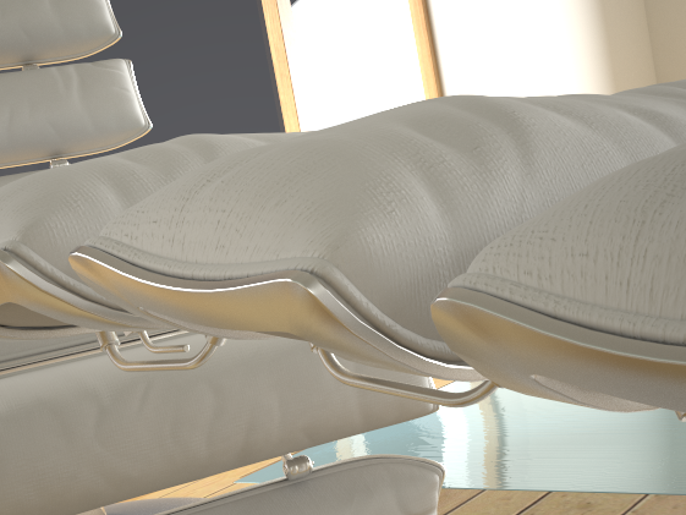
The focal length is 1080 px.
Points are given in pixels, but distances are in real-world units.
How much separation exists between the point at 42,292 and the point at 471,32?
175 inches

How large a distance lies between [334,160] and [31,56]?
1.37 m

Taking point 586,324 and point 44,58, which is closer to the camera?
point 586,324

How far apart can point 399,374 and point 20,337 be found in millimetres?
524

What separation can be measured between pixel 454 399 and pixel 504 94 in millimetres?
4585

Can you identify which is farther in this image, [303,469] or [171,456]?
[303,469]

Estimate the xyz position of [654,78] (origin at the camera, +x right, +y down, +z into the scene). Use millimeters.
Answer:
(1742, -998, 6297)

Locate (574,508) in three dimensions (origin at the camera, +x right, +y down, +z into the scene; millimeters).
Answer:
(264, 288, 1257)

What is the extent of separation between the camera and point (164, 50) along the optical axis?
344 cm

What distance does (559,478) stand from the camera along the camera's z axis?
1384 mm

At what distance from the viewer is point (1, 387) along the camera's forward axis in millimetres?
855

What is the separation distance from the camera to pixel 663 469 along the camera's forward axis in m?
1.35

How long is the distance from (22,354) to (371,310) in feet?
2.23

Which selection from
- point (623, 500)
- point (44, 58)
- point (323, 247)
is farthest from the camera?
point (44, 58)

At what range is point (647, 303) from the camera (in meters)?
0.24

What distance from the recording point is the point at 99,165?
1.57 ft

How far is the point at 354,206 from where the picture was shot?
324 mm

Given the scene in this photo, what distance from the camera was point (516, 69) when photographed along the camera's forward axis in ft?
16.4

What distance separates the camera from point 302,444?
96 cm

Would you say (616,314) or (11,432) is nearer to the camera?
(616,314)

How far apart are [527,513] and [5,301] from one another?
0.95 meters

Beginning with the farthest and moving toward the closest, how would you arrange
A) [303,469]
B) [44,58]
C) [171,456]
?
[44,58] → [303,469] → [171,456]

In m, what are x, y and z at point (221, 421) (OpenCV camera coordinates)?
(-0.10, 0.14, 0.90)
